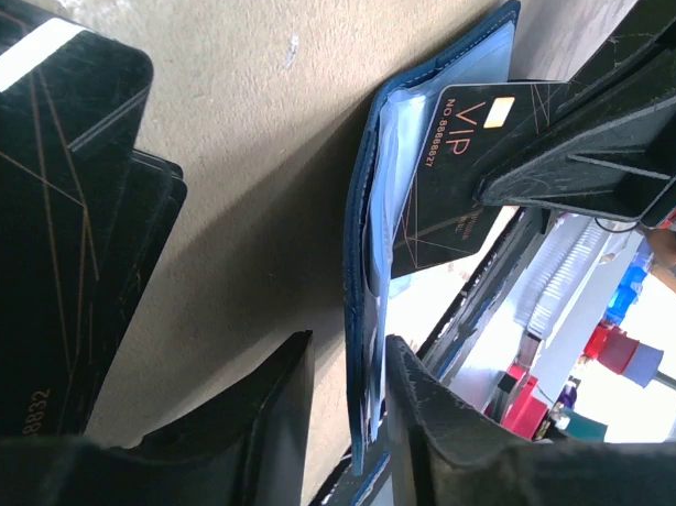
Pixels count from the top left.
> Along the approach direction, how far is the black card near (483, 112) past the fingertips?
around 6.0 centimeters
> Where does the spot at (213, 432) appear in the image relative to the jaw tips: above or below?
below
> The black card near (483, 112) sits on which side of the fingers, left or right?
right
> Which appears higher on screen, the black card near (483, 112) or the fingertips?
the black card near (483, 112)
